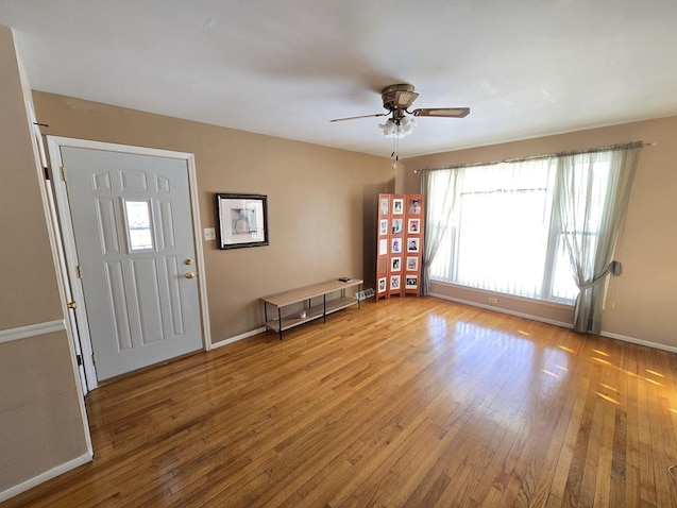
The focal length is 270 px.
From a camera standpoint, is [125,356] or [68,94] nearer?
[68,94]

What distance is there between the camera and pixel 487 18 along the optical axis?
53.2 inches

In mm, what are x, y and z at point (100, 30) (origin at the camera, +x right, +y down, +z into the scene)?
(-1242, -1167, 1406)

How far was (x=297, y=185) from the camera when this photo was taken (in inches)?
144

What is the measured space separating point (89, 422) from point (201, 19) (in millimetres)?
2768

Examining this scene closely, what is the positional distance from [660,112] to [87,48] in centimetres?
474

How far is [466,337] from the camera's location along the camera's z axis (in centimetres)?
331

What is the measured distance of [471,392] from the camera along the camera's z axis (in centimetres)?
231

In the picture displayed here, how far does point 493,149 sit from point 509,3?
10.1 ft

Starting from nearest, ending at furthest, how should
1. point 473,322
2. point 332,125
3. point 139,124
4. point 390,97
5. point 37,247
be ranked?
point 37,247 < point 390,97 < point 139,124 < point 332,125 < point 473,322

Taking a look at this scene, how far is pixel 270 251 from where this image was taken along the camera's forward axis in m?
3.49

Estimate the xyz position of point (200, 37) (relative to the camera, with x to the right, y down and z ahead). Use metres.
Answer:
(-0.76, -1.18, 1.48)

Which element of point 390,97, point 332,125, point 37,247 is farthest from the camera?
point 332,125

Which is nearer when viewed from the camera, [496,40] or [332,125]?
[496,40]

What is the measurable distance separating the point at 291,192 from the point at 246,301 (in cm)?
152

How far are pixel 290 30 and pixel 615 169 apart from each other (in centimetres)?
373

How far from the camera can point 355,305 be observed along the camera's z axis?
14.7 feet

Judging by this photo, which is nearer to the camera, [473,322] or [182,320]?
[182,320]

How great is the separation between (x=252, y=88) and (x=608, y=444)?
355 cm

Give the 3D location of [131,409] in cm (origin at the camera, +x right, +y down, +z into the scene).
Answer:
(-164, 123, 213)

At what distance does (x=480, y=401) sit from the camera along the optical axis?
2.21 meters

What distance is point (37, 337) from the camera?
59.9 inches

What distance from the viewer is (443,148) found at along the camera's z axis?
4.20 metres
